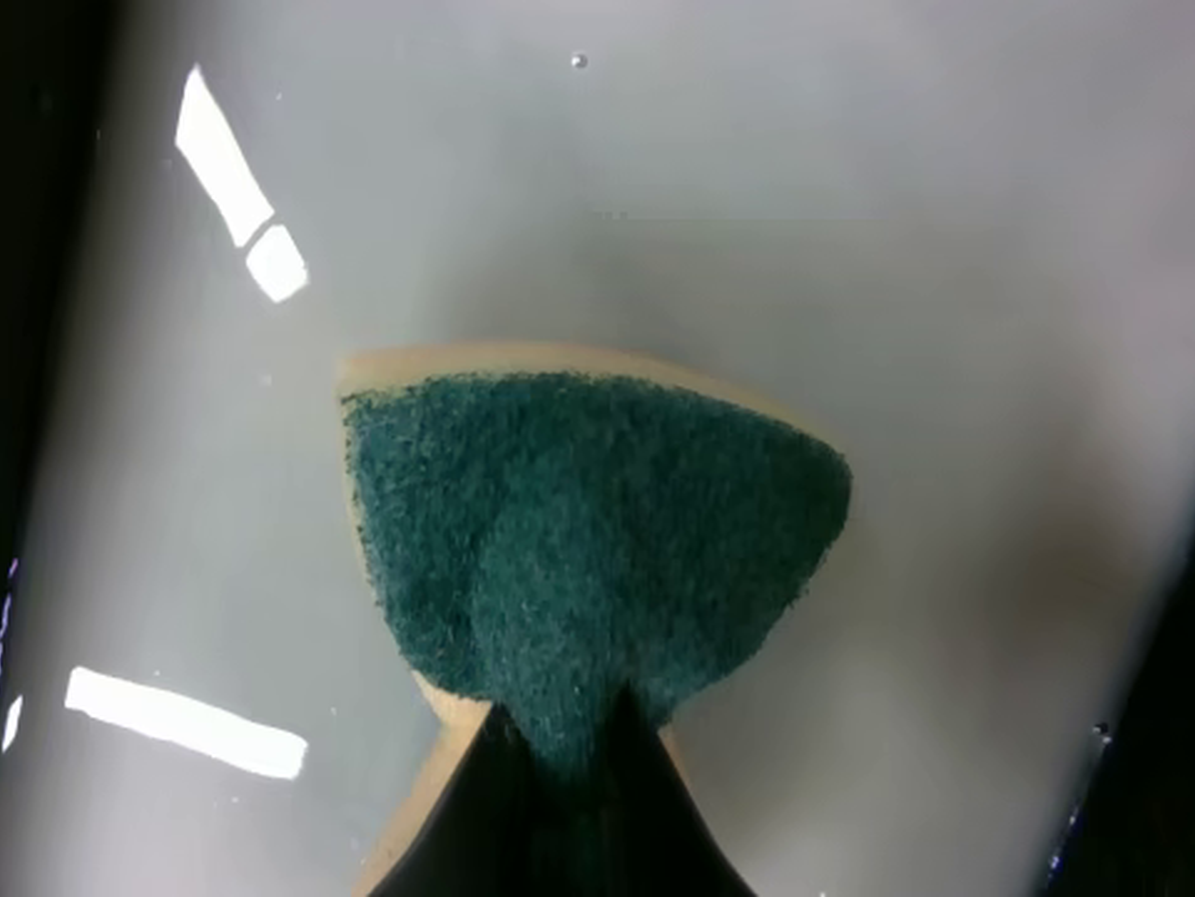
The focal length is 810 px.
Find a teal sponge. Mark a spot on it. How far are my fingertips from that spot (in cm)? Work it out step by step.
Where the fingertips would meet: pixel (563, 737), depth ≈ 9.5 cm
Teal sponge: pixel (606, 514), depth ≈ 9.1 cm
Forward = object depth - fingertip depth = 9.1 - 9.5 = -0.4 cm
Right of the fingertips ≈ 0.5 cm
Down from the fingertips ≈ -2.7 cm
Straight-line distance = sqrt(forward^2 + right^2 + down^2) = sqrt((-0.4)^2 + 0.5^2 + (-2.7)^2) = 2.8 cm
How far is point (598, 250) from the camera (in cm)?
11.5
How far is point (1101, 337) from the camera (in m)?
0.118
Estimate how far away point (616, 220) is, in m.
0.114
